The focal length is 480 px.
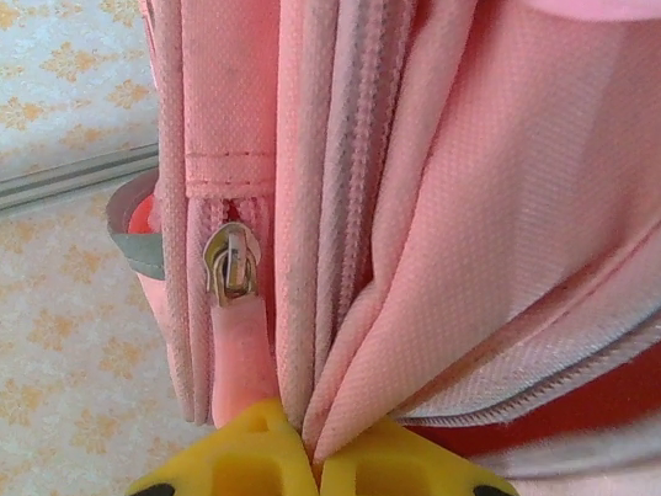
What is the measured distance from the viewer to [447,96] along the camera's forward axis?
6.7cm

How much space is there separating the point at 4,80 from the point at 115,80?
0.113 metres

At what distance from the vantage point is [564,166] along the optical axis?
68 mm

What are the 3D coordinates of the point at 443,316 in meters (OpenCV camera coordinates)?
(0.017, 0.010, 0.072)

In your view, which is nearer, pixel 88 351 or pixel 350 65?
pixel 350 65

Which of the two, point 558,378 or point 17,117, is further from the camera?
point 17,117

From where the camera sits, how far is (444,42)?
0.063 metres

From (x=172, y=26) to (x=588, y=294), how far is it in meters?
0.079

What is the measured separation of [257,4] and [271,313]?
0.053 m

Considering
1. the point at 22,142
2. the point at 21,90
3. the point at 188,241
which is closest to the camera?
the point at 188,241

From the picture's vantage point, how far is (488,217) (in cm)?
6.8

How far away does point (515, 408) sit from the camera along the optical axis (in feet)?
0.275

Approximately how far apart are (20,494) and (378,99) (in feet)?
2.200

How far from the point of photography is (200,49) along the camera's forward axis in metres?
0.078

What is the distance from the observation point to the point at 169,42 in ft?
0.255

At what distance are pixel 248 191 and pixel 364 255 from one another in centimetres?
2.4

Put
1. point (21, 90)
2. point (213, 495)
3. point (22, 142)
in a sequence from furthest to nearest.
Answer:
point (22, 142) → point (21, 90) → point (213, 495)

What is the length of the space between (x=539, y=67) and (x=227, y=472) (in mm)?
70

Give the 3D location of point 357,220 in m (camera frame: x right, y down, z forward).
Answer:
(0.004, -0.004, 0.073)

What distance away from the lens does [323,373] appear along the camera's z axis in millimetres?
78

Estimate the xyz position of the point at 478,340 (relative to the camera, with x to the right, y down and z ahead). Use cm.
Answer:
(2.3, 1.5, 7.6)

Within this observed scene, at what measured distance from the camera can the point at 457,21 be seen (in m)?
0.062
